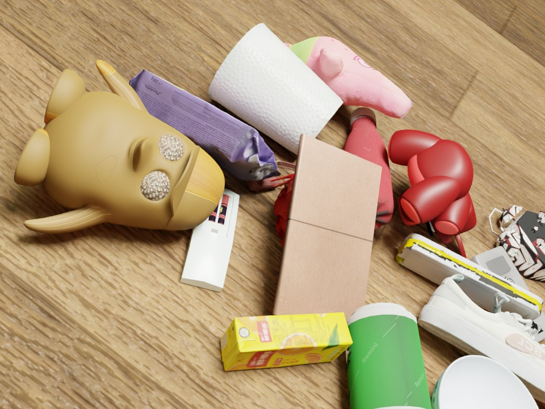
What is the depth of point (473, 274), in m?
0.717
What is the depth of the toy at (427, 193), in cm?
77.7
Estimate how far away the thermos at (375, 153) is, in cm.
80.1
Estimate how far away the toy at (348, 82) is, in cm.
83.4
